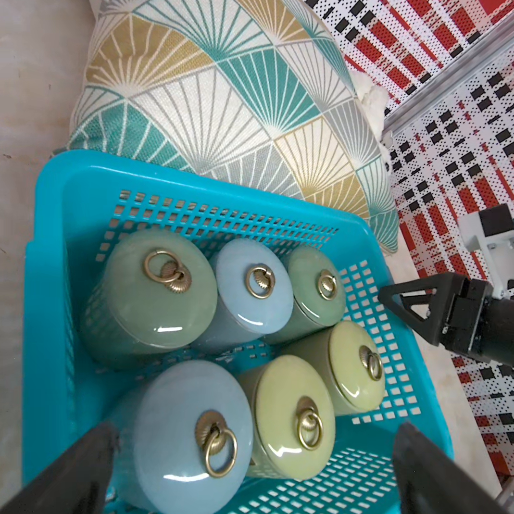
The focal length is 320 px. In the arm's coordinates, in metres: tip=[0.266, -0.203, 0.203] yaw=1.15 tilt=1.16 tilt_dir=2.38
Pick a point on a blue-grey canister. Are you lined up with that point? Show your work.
Blue-grey canister: pixel (169, 424)
Spot straight below the gripper: (119, 460)
Error right in the picture ≈ 0.018 m
Error up in the picture ≈ 0.016 m
Picture right, in the arm's axes = (cos(yaw), sin(yaw)) = (cos(1.15), sin(1.15)) = (0.408, 0.913)
Picture up, in the arm's axes = (-sin(yaw), cos(yaw)) = (-0.913, 0.408)
Move = error right × picture right + error up × picture up = 0.018 × (0.408, 0.913) + 0.016 × (-0.913, 0.408) = (-0.007, 0.023) m
Goal = tip + move = (0.266, -0.203) + (-0.007, 0.023) = (0.259, -0.180) m
Distance to move = √((-0.007)² + 0.023²) = 0.024 m
Lined up (within 0.02 m)? 0.024 ≥ 0.02, so no
